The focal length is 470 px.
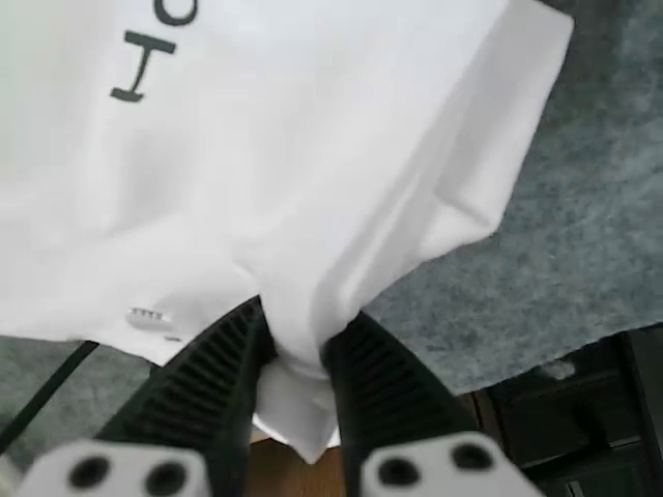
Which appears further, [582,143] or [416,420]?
[582,143]

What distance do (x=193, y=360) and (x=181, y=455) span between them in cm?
2.8

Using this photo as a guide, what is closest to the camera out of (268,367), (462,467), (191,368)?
(462,467)

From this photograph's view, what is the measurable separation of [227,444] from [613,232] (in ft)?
0.456

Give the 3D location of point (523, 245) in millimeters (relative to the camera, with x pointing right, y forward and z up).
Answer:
(67, 160, -1)

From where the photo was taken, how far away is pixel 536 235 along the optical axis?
158mm

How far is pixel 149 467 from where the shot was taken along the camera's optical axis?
0.238 feet

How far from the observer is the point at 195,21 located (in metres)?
0.112

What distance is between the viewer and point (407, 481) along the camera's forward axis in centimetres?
7.4

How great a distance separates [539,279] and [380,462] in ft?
0.379

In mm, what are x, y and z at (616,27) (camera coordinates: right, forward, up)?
(78, 126, 58)

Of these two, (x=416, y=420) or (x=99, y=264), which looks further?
(x=99, y=264)

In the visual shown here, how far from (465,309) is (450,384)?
1.47 inches

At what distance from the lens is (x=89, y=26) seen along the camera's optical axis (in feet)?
0.370

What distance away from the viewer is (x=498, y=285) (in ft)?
0.552

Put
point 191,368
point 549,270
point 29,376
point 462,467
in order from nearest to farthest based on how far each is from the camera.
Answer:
1. point 462,467
2. point 191,368
3. point 549,270
4. point 29,376

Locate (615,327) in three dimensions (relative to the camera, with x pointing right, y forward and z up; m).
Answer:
(0.107, 0.174, -0.031)

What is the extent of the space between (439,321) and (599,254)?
5.9 cm

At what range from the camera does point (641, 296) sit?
0.549 ft

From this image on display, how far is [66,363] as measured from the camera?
0.637ft

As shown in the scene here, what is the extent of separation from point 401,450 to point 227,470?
0.030 m

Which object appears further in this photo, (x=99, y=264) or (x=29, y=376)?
(x=29, y=376)

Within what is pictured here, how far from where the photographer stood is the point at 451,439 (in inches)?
3.10
